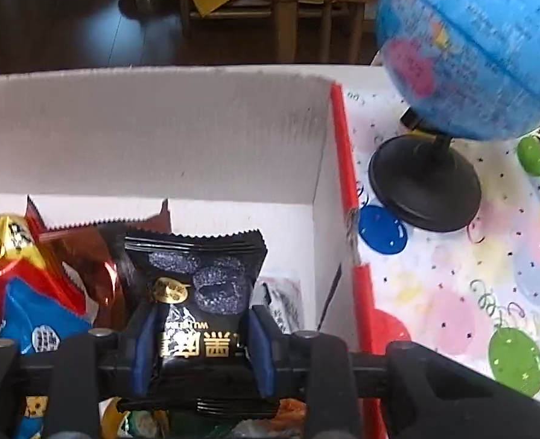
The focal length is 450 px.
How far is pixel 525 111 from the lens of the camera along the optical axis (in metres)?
0.216

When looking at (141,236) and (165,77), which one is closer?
(141,236)

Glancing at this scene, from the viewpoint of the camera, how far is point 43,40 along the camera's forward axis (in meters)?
1.876

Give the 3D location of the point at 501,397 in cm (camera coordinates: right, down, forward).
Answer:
(4.2, 3.1, 6.8)

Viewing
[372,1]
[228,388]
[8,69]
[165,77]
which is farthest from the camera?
[8,69]

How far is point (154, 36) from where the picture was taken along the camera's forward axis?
188.9 cm

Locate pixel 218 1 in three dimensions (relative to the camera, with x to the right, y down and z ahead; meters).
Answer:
(-0.192, -0.908, 1.716)

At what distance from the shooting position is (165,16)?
2.018 meters

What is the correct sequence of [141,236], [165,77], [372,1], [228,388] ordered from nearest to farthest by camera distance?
1. [228,388]
2. [141,236]
3. [165,77]
4. [372,1]

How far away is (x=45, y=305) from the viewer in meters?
0.217

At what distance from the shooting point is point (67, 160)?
0.288 meters

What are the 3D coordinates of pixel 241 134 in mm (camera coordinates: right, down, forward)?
(-17, -53, 276)

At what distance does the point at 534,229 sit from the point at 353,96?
0.678ft

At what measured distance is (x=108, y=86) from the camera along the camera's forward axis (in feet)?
0.814

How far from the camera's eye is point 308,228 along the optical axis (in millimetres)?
312

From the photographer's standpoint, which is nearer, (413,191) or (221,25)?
(413,191)

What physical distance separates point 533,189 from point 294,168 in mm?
217

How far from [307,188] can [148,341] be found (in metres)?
0.220

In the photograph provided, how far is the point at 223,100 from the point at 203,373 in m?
0.176

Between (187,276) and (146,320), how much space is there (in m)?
0.032

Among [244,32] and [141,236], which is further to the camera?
[244,32]

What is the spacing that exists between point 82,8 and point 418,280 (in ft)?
7.945

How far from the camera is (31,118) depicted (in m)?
0.260
